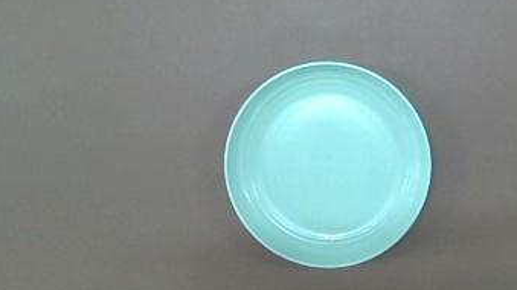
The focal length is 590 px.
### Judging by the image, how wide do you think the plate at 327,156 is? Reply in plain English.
For the plate at 327,156, the width is 8 inches.

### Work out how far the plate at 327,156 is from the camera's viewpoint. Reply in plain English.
Relative to the camera, the plate at 327,156 sits at a depth of 23 inches.

